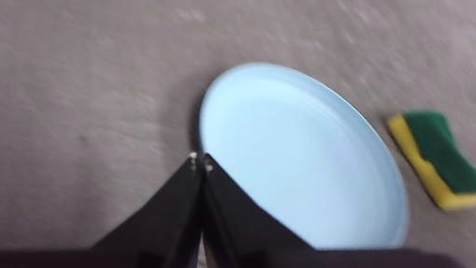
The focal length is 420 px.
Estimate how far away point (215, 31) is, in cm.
47.3
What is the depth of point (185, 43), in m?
0.437
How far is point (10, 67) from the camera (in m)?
0.329
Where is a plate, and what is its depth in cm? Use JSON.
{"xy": [306, 156], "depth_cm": 39.4}
